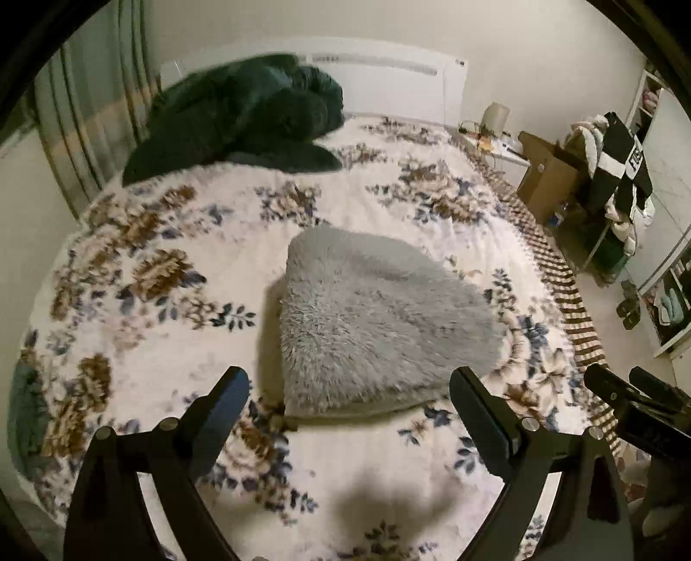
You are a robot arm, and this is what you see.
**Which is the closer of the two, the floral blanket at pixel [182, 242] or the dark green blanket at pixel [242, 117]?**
floral blanket

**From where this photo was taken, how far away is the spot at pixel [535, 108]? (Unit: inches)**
47.0

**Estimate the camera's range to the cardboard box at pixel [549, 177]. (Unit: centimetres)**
128.6

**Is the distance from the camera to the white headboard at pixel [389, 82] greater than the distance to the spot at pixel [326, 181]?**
Yes

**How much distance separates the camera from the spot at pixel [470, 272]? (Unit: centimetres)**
60.7

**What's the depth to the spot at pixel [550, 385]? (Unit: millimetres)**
399

